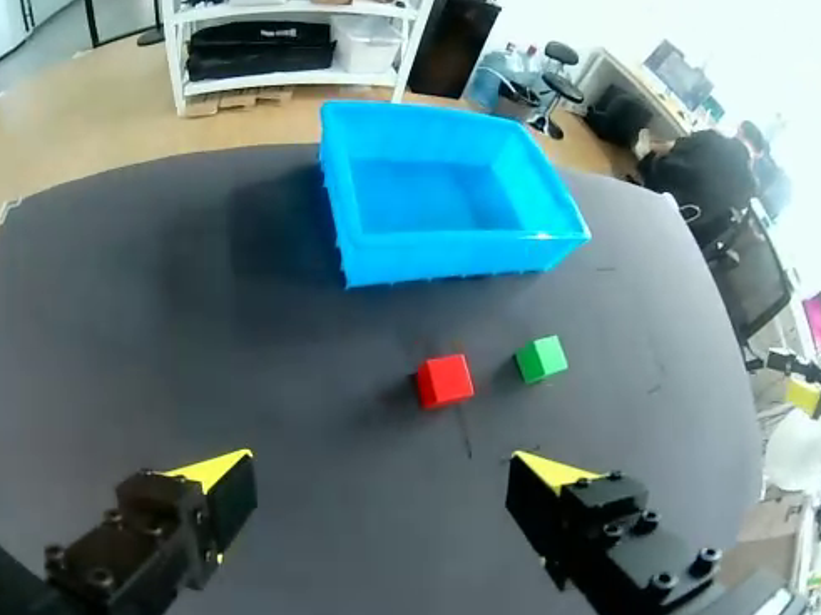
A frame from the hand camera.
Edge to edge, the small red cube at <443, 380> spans 4 centimeters.
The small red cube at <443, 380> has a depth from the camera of 24 centimeters.
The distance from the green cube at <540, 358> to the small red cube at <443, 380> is 9 centimeters.
